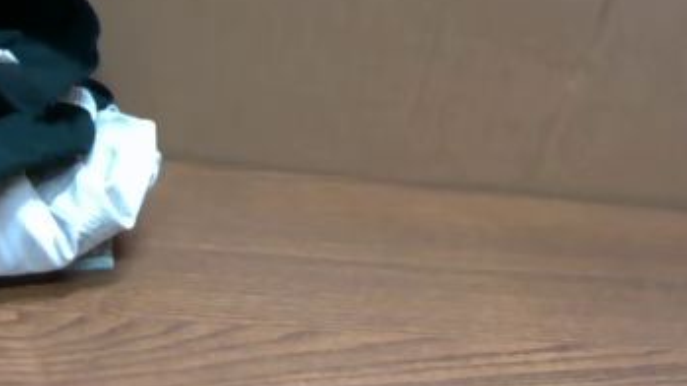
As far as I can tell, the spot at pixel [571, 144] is 68.2 centimeters from the camera.
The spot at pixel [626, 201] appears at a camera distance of 73.6 centimeters.
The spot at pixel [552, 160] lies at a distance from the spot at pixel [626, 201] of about 11.6 centimeters.
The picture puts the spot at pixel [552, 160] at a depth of 68.8 centimeters.
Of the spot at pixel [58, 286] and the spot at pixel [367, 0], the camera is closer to the spot at pixel [58, 286].
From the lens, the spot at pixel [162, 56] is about 55.7 centimeters away.
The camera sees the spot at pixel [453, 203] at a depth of 64.1 centimeters.
